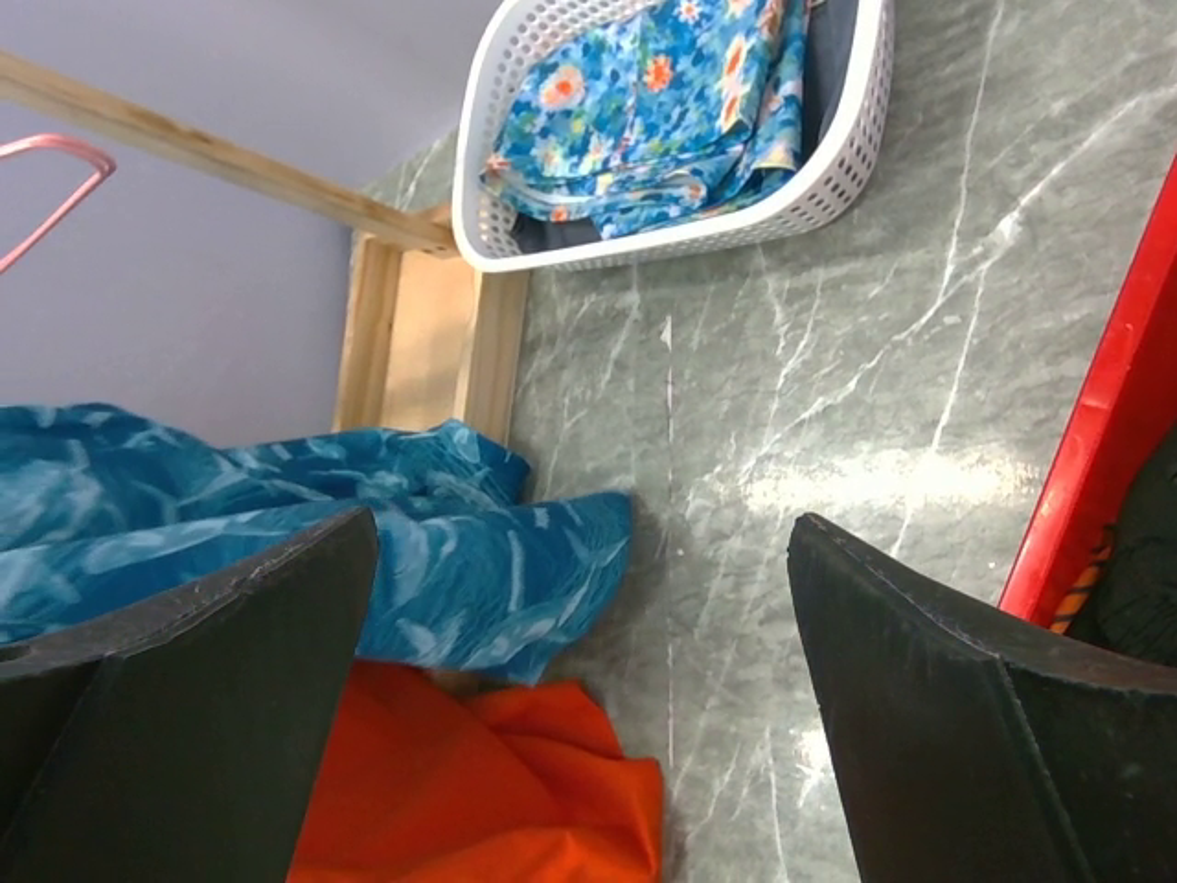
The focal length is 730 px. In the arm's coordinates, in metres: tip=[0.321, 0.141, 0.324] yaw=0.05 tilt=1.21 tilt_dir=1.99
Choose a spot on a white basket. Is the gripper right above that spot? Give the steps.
White basket: at (811, 206)
Where the gripper would land: (1015, 556)
Offset right in the picture ≈ -0.076 m
Offset up in the picture ≈ 0.202 m
Picture right, in the arm's axes = (cos(yaw), sin(yaw)) = (cos(0.05), sin(0.05)) = (0.999, 0.050)
Picture up, in the arm's axes = (-sin(yaw), cos(yaw)) = (-0.050, 0.999)
Move = offset right × picture right + offset up × picture up = -0.076 × (0.999, 0.050) + 0.202 × (-0.050, 0.999) = (-0.086, 0.198) m
New position = tip + move = (0.321, 0.141) + (-0.086, 0.198) = (0.235, 0.339) m
Length of the move = √((-0.086)² + 0.198²) = 0.216 m
Lined up (within 0.02 m)? 0.216 ≥ 0.02, so no
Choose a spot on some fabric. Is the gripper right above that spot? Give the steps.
Fabric: at (508, 786)
Where the gripper would land: (1015, 556)
Offset right in the picture ≈ -0.290 m
Offset up in the picture ≈ -0.147 m
Picture right, in the arm's axes = (cos(yaw), sin(yaw)) = (cos(0.05), sin(0.05)) = (0.999, 0.050)
Picture up, in the arm's axes = (-sin(yaw), cos(yaw)) = (-0.050, 0.999)
Move = offset right × picture right + offset up × picture up = -0.290 × (0.999, 0.050) + (-0.147) × (-0.050, 0.999) = (-0.282, -0.161) m
New position = tip + move = (0.321, 0.141) + (-0.282, -0.161) = (0.039, -0.020) m
Length of the move = √((-0.282)² + (-0.161)²) = 0.325 m
Lined up (within 0.02 m)? 0.325 ≥ 0.02, so no
